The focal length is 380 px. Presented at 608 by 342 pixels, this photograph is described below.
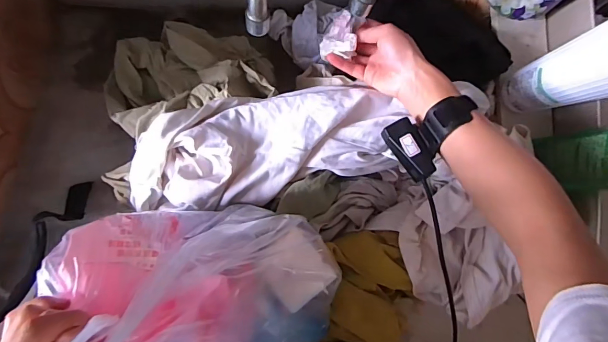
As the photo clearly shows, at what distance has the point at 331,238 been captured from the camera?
48.6 cm

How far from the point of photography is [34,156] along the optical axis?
1.820 feet

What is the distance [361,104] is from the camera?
485mm

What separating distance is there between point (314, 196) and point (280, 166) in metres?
0.06

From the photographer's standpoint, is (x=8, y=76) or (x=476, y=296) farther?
(x=8, y=76)

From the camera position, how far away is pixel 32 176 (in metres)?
0.55

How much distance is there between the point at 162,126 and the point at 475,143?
354 mm

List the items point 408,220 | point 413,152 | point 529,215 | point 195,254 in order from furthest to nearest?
point 408,220 > point 413,152 > point 529,215 > point 195,254

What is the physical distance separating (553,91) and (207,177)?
1.400 ft

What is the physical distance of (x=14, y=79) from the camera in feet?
1.80

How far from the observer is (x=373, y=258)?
0.45 metres

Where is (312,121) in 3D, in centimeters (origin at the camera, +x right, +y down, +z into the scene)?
(1.1, -6.2, 47.4)

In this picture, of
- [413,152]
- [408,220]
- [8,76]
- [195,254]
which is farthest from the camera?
[8,76]

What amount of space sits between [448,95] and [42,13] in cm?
62.7

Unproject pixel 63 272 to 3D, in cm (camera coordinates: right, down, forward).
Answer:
(-17.5, 7.4, 27.7)

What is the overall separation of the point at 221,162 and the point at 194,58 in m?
0.18

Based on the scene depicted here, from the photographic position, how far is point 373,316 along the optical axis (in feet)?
1.53

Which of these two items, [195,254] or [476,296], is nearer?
[195,254]

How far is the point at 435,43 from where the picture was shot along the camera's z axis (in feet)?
1.80

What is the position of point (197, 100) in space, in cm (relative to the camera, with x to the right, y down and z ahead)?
(-14.7, -9.7, 52.4)

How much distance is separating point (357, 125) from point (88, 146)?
0.42 m

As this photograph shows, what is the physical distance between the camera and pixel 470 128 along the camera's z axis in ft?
1.27

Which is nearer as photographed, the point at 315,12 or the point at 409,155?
the point at 409,155
